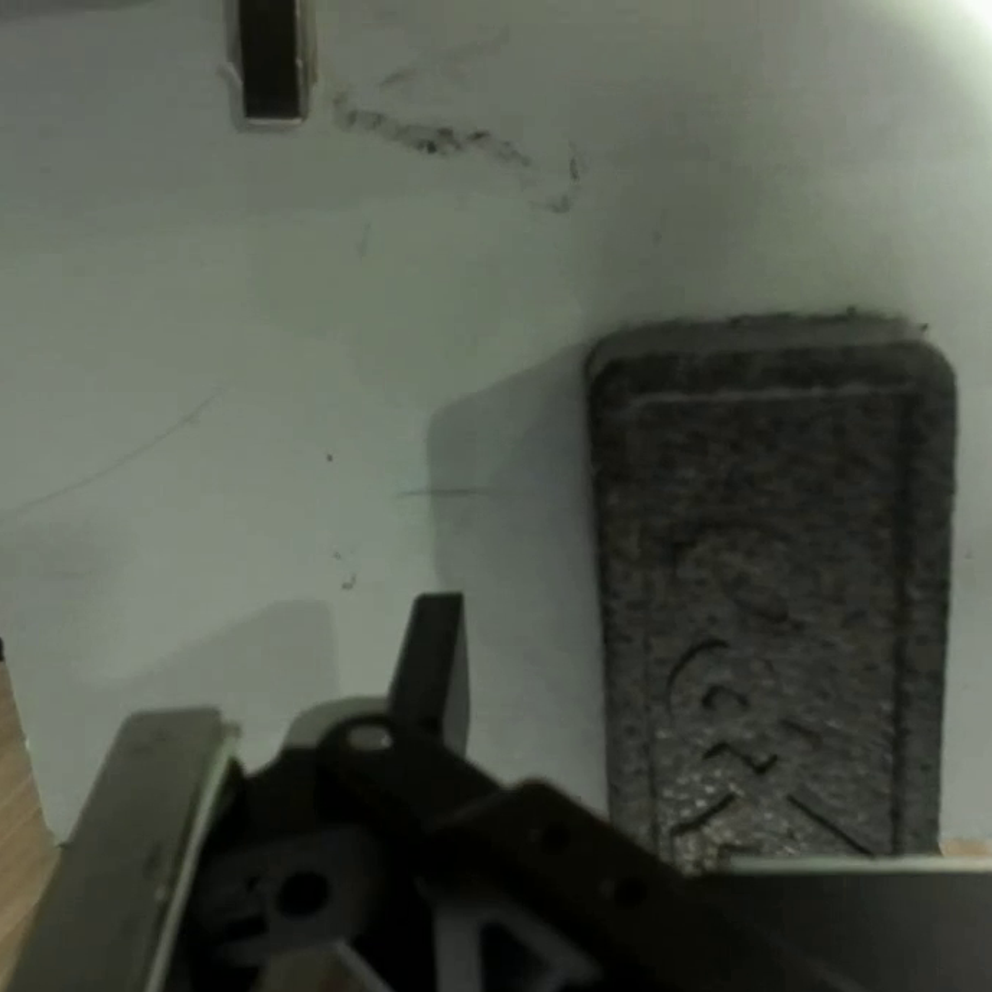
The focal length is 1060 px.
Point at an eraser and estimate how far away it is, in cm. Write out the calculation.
Pixel: (772, 561)
Edge pixels: (598, 599), (949, 579)
Size in the image = √((949 − 598)² + (599 − 579)²) = 352 px
Actual size ≈ 4.7 cm
Depth = focal length × actual size / size in the image = 1060 × 4.7 / 352 = 14.2 cm
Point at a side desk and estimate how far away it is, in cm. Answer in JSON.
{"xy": [222, 332], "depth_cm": 17.9}
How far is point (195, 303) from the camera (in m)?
0.178
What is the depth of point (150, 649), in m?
0.197
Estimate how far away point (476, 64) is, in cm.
16.3
